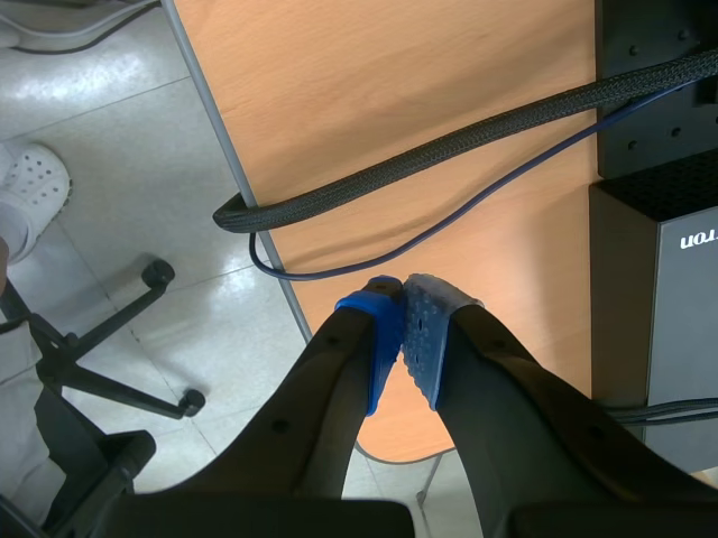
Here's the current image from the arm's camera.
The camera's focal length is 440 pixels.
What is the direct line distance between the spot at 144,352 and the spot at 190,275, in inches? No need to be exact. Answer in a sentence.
Taking depth into account, the spot at 144,352 and the spot at 190,275 are 11 inches apart.
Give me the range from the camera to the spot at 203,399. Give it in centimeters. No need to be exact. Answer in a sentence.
From where the picture was taken, the spot at 203,399 is about 129 centimeters away.
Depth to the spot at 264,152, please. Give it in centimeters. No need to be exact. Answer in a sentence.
The spot at 264,152 is at a depth of 28 centimeters.
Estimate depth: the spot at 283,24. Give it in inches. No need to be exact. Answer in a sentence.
The distance from the camera to the spot at 283,24 is 10 inches.
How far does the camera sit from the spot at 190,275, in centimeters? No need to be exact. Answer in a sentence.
Along the camera's viewing axis, the spot at 190,275 is 110 centimeters out.
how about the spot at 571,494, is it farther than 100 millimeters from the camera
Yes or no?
No.
